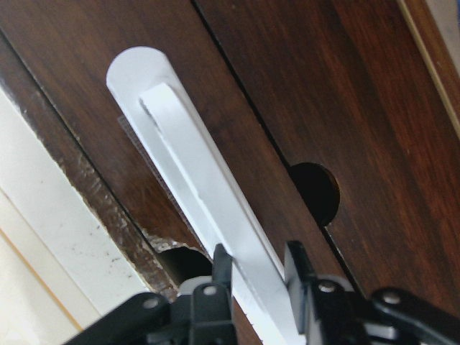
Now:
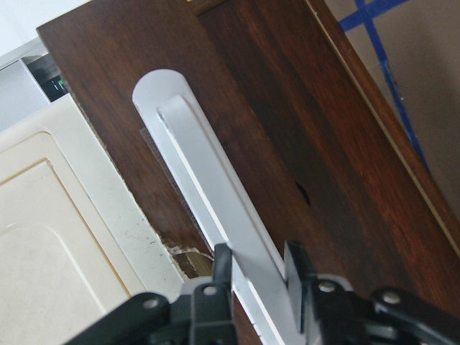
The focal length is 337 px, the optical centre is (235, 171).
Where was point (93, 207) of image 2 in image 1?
[15, 211]
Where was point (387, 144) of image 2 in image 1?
[442, 111]
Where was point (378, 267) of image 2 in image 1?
[420, 273]
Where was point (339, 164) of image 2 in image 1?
[381, 140]
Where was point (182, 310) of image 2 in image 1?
on the gripper
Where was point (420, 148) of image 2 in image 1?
out of view
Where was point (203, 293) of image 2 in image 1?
on the gripper
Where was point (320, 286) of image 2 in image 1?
on the gripper
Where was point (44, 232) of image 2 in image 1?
out of view
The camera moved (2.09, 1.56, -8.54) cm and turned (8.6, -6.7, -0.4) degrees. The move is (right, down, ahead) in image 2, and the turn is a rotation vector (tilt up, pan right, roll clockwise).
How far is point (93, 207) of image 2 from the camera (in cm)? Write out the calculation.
Match in image 1: (15, 211)
Lens distortion: small
With the camera's turn undone = (15, 211) rotated by (-8.6, 6.7, 0.4) degrees = (62, 258)
Parallax in y = 258 − 207 = 51 px
Pixels from centre = 258 − 171 = 87 px
Depth = (focal length × move down − pixels from centre × move ahead) / parallax = (337 × 1.56 − 87 × (-8.54)) / 51 = (525.72 − (-742.98)) / 51 = 1268.7 / 51 = 24.9 cm
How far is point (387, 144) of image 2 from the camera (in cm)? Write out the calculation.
Match in image 1: (442, 111)
Lens distortion: small
With the camera's turn undone = (442, 111) rotated by (-8.6, 6.7, 0.4) degrees = (497, 161)
Parallax in x = 497 − 387 = 110 px
Pixels from centre = 497 − 235 = 262 px
Depth = (focal length × move right − pixels from centre × move ahead) / parallax = (337 × 2.09 − 262 × (-8.54)) / 110 = (704.33 − (-2237.48)) / 110 = 2941.81 / 110 = 26.7 cm
